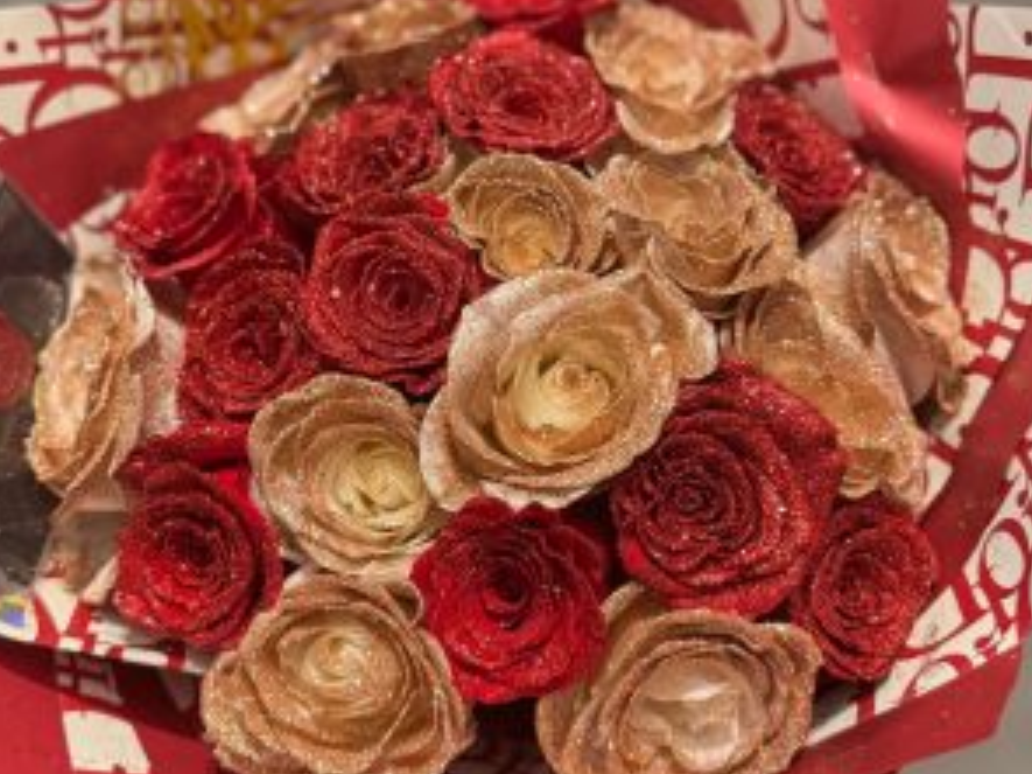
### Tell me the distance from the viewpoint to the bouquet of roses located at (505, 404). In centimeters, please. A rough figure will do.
Roughly 71 cm from the viewpoint.

